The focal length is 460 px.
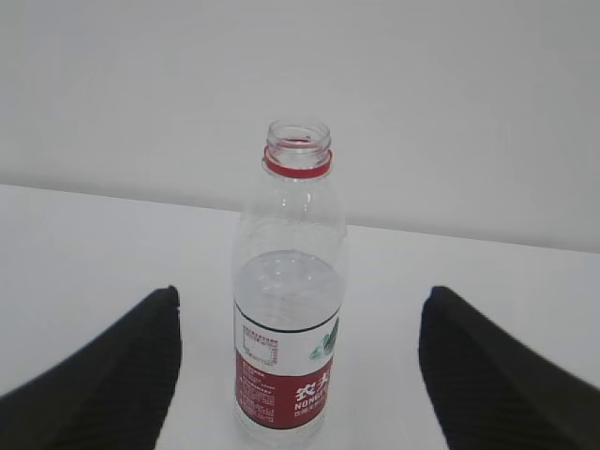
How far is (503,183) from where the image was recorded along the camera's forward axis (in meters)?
0.50

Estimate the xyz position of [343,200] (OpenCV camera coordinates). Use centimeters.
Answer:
(4.8, -0.9, 53.0)

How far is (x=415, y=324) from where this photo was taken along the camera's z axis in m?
0.41

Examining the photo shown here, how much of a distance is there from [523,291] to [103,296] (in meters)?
0.40

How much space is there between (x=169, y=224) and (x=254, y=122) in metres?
0.15

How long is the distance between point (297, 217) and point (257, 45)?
0.28 m

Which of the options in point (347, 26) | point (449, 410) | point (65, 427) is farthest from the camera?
point (347, 26)

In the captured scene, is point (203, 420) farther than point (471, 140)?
No

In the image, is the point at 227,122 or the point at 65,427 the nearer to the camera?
the point at 65,427

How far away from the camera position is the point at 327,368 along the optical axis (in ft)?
0.91

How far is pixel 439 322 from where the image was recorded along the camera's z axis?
0.344ft

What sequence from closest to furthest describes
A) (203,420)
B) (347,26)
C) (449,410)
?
1. (449,410)
2. (203,420)
3. (347,26)

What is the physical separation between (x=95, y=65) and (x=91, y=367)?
0.46 m

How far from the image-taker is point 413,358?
38.3cm

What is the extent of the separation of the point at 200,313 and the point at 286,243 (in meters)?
0.22

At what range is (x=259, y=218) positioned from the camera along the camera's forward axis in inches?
8.90

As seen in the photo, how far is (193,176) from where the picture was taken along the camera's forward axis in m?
0.54

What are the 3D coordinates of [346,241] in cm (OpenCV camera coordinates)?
(4.9, 3.7, 51.0)

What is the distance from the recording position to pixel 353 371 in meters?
0.37

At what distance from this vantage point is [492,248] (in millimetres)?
513

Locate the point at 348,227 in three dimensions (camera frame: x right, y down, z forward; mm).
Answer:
(54, 23, 533)

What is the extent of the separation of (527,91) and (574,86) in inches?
1.59

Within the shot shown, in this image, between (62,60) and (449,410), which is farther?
(62,60)
